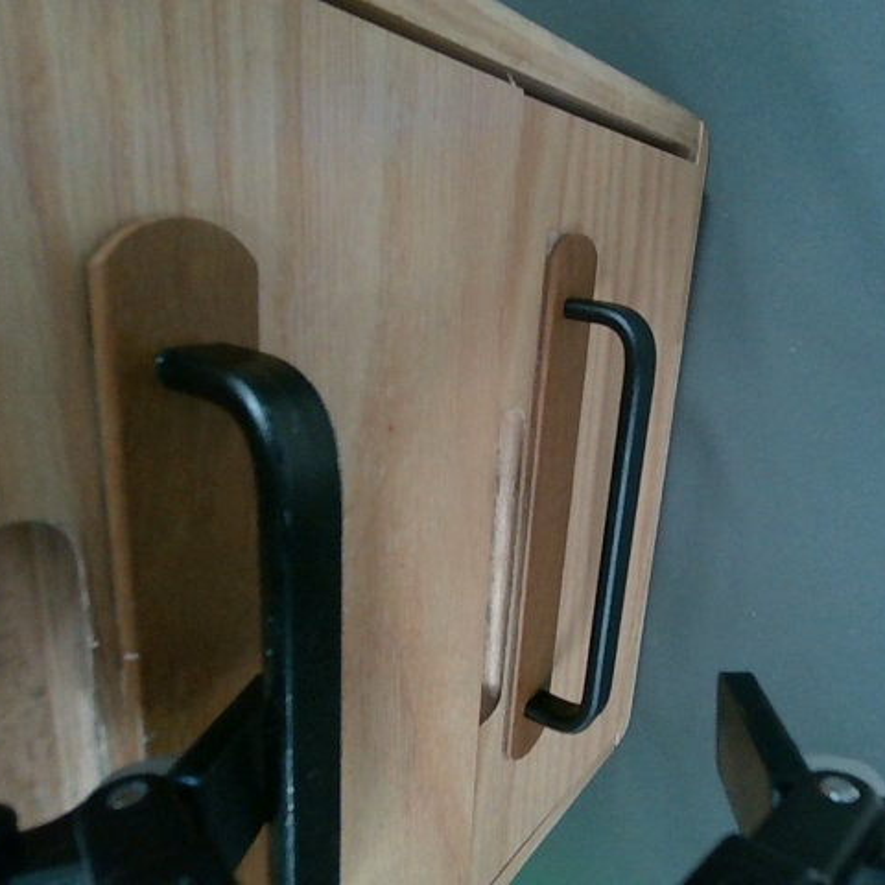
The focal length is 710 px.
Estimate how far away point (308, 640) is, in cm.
11.8
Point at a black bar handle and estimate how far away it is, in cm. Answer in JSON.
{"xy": [281, 413], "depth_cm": 11.0}
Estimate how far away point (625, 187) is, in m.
0.270
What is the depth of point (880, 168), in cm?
31.1
